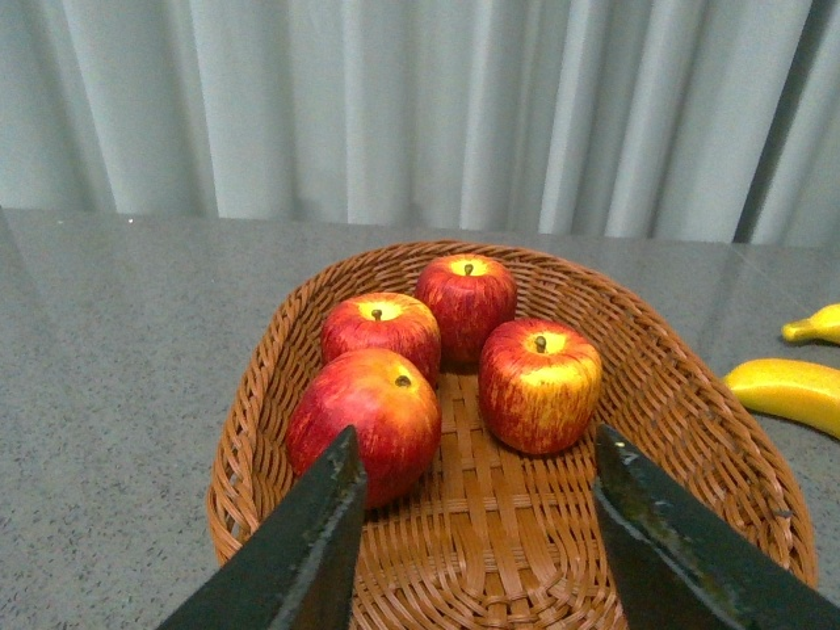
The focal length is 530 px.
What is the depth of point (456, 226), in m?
0.69
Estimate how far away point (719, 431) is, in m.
0.25
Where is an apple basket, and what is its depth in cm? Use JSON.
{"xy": [683, 393], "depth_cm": 28.1}
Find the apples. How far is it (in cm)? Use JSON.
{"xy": [538, 383], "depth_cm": 27.0}
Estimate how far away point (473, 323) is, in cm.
33.5
